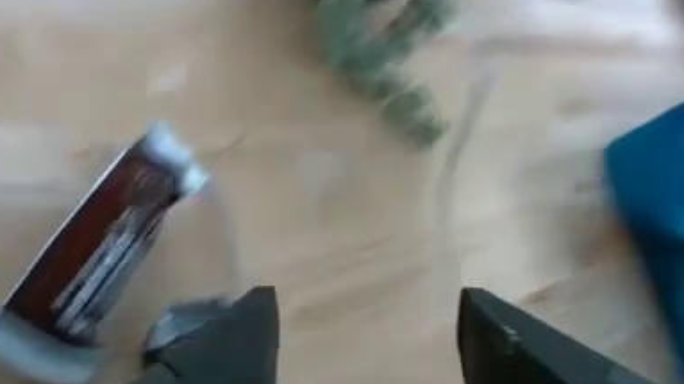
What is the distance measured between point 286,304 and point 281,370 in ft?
0.077

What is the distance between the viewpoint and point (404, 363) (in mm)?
232

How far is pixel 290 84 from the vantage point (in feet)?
0.794

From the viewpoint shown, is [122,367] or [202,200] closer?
[122,367]

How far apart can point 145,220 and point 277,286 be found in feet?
0.202

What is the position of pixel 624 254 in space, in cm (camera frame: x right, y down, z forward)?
(17.8, 4.0, 37.0)

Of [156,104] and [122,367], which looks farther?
[156,104]

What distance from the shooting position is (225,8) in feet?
0.768

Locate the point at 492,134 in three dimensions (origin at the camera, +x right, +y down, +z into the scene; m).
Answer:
(0.082, -0.031, 0.321)

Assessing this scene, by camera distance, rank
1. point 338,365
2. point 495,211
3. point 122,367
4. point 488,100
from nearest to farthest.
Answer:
1. point 122,367
2. point 338,365
3. point 495,211
4. point 488,100

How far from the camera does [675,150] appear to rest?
34.7cm

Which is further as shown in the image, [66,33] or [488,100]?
[488,100]

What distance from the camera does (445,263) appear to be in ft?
0.872

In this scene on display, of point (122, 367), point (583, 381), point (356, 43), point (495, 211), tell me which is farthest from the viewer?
point (495, 211)

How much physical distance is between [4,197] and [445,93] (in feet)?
0.708

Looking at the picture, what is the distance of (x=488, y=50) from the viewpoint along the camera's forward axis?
346 millimetres

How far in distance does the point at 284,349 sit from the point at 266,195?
5.7 centimetres

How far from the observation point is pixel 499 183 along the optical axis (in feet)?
1.020

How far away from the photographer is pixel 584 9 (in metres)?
0.450

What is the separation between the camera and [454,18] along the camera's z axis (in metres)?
0.335

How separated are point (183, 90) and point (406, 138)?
0.363 feet

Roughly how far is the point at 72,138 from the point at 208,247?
0.055m

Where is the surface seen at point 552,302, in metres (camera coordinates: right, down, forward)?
(0.111, 0.059, 0.306)
